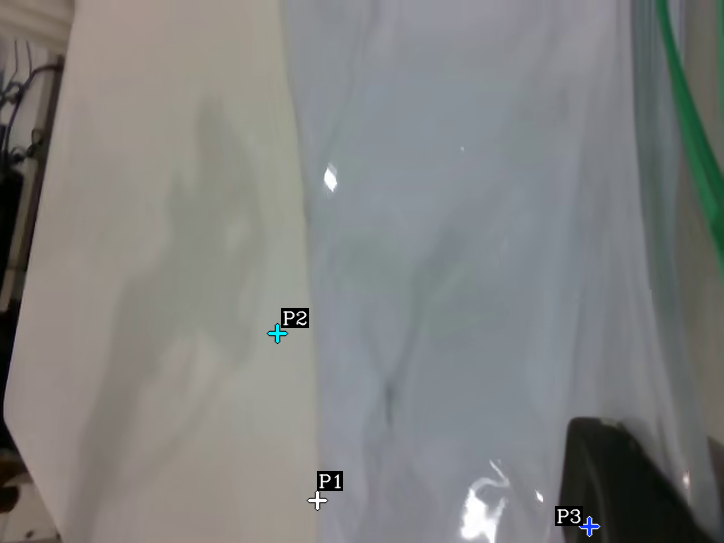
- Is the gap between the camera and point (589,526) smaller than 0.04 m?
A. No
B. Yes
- A
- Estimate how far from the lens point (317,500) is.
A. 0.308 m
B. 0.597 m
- A
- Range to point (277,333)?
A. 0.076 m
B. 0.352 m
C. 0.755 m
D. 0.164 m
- B
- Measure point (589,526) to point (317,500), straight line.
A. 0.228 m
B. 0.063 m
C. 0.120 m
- A
